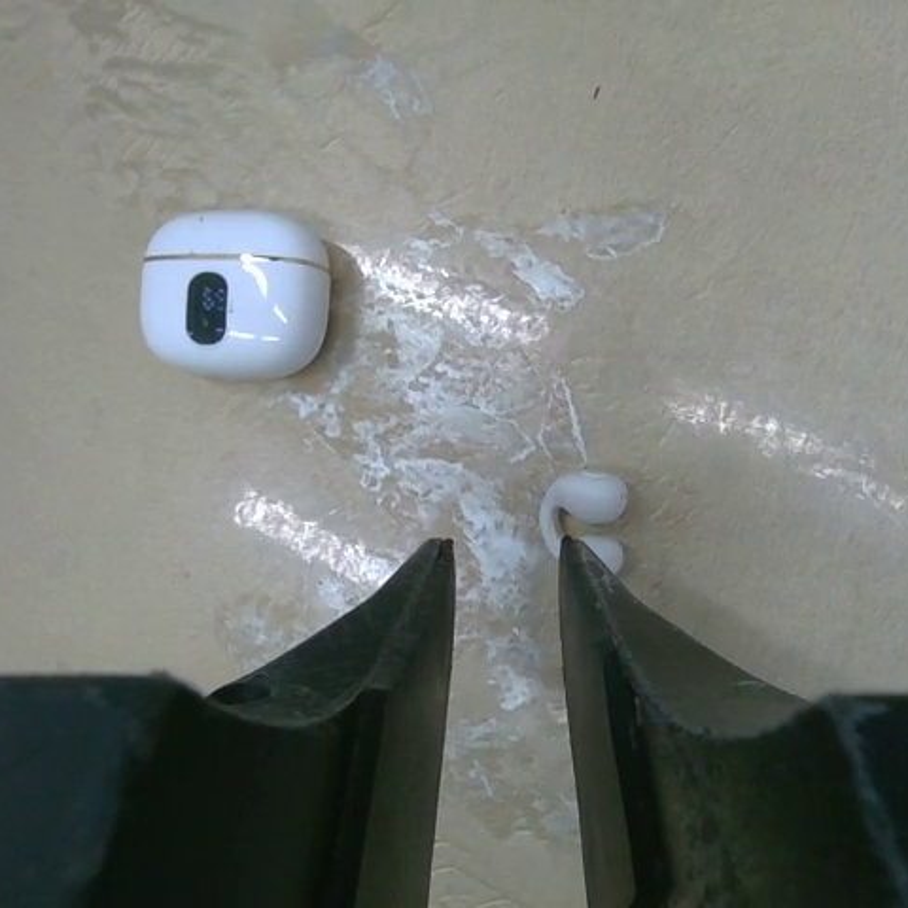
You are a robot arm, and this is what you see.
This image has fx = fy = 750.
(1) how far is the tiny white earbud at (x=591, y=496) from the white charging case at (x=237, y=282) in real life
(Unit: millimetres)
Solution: 106
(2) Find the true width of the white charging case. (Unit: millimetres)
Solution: 51
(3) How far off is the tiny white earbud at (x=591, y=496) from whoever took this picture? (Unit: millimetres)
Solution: 182
